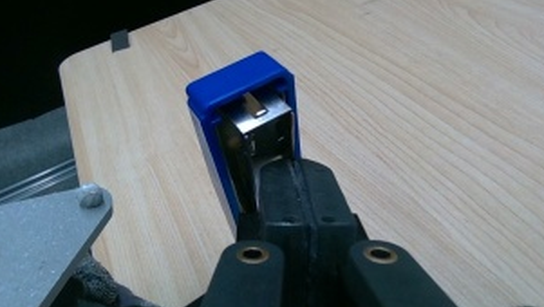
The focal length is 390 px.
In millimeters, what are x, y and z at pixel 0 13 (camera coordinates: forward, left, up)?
(1080, 762, 394)

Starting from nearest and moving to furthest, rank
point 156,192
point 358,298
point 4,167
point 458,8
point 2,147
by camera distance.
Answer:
point 358,298 → point 156,192 → point 458,8 → point 4,167 → point 2,147

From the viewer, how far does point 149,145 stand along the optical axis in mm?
299

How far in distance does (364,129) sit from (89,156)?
0.687 feet

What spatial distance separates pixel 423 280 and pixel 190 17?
1.483 feet

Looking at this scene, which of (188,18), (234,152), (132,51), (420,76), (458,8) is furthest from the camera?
(188,18)

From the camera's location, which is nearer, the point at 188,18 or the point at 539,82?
the point at 539,82

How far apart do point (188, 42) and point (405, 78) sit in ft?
0.743

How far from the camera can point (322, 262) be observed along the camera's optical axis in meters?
0.082

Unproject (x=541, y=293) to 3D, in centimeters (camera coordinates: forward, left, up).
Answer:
(17.5, -11.9, -6.2)

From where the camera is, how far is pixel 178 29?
44.4 centimetres

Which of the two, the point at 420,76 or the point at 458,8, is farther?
the point at 458,8

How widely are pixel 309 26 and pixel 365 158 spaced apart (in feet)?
0.630

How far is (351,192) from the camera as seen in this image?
0.234 meters

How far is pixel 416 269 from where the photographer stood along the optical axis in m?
0.068

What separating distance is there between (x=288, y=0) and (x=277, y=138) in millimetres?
374

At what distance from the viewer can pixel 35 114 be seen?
132.8 centimetres

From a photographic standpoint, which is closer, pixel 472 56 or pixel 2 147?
pixel 472 56

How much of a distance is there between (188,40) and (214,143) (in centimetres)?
33.5

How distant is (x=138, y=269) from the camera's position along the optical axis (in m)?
0.218

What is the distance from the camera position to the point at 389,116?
0.277 metres

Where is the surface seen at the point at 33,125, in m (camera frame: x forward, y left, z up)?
(1.539, 0.958, 0.113)

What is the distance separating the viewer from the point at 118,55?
42.2cm
